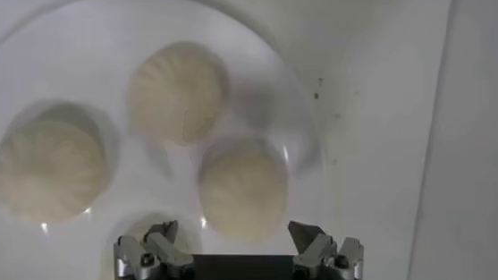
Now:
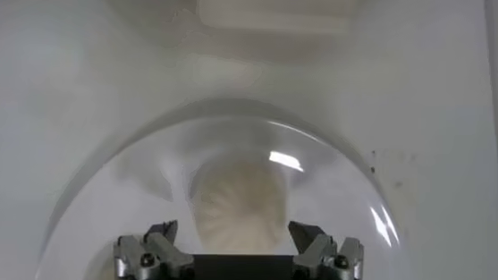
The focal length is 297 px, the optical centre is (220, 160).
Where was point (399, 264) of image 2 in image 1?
[321, 185]
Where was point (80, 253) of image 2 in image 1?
[5, 105]
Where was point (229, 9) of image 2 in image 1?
out of view
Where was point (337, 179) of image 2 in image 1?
[279, 93]
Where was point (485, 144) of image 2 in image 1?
[424, 96]
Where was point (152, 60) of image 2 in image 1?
out of view
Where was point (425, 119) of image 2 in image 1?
[376, 59]
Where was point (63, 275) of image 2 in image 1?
out of view
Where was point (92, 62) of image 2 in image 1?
out of view
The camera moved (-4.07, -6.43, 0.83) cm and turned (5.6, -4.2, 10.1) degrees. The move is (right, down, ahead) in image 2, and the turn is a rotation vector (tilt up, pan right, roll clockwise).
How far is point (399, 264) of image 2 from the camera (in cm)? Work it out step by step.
In image 1: (321, 185)
Lens distortion: small
With the camera's turn undone = (321, 185) rotated by (-5.6, 4.2, -10.1) degrees = (353, 195)
Parallax in y = 195 - 264 = -69 px
Pixels from centre = 195 - 160 = 35 px
Depth = (focal length * move down - pixels from centre * move ahead) / parallax = (297 * (-6.43) - 35 * 0.83) / (-69) = (-1909.71 - 29.05) / (-69) = -1938.76 / (-69) = 28.1 cm
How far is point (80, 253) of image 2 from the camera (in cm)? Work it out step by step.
In image 1: (5, 105)
Lens distortion: small
With the camera's turn undone = (5, 105) rotated by (-5.6, 4.2, -10.1) degrees = (34, 171)
Parallax in y = 171 - 253 = -82 px
Pixels from centre = 171 - 160 = 11 px
Depth = (focal length * move down - pixels from centre * move ahead) / parallax = (297 * (-6.43) - 11 * 0.83) / (-82) = (-1909.71 - 9.13) / (-82) = -1918.84 / (-82) = 23.4 cm
